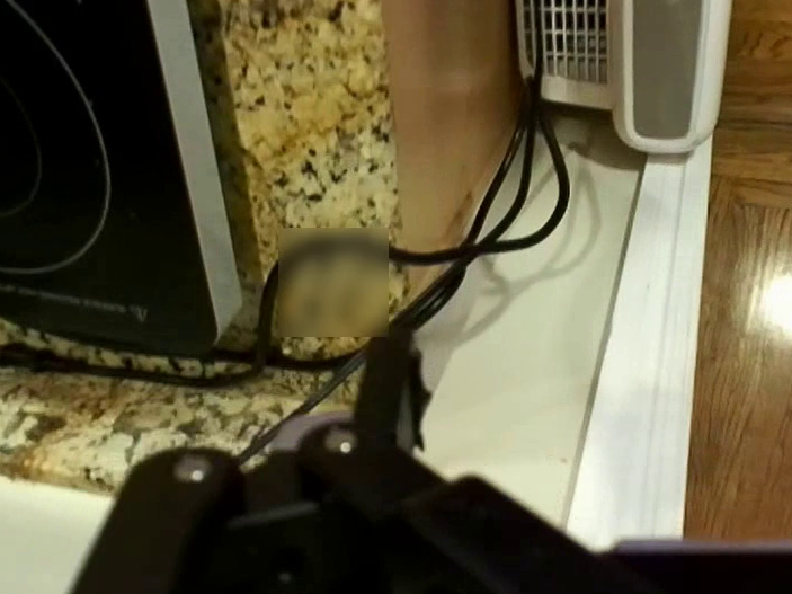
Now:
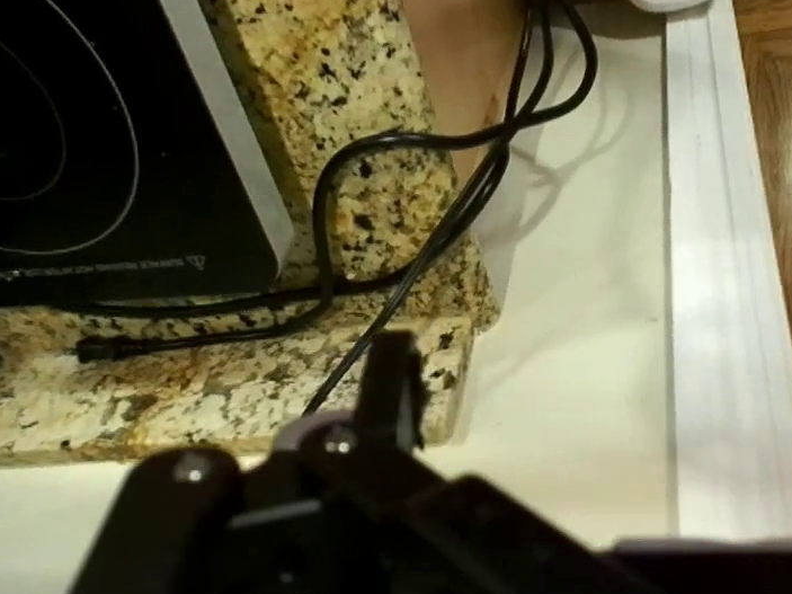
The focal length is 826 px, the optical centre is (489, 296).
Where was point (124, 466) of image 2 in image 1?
[15, 485]
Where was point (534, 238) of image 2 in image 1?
[473, 347]
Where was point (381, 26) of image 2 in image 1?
[369, 144]
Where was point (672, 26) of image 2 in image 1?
[650, 166]
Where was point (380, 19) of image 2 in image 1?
[370, 138]
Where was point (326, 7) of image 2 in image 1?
[322, 115]
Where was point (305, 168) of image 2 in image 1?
[268, 246]
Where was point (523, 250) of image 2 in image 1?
[459, 358]
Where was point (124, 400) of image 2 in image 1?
[32, 416]
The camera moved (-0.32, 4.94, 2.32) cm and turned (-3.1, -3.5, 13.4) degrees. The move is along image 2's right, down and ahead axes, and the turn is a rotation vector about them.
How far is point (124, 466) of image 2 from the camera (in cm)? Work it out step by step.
Same point in image 1: (15, 485)
Lens distortion: small
With the camera's turn undone = (15, 485) rotated by (3.1, 3.5, -13.4) degrees = (134, 528)
Shift in y = 528 - 466 = 62 px
Pixels from centre = 528 - 296 = 232 px
Depth = (focal length * move down - pixels from centre * move ahead) / shift = (826 * 4.94 - 232 * 2.32) / 62 = (4080.44 - 538.24) / 62 = 3542.2 / 62 = 57.1 cm
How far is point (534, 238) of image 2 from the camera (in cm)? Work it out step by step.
Same point in image 1: (473, 347)
Lens distortion: small
With the camera's turn undone = (473, 347) rotated by (3.1, 3.5, -13.4) degrees = (530, 299)
Shift in y = 299 - 238 = 61 px
Pixels from centre = 299 - 296 = 3 px
Depth = (focal length * move down - pixels from centre * move ahead) / shift = (826 * 4.94 - 3 * 2.32) / 61 = (4080.44 - 6.96) / 61 = 4073.48 / 61 = 66.8 cm
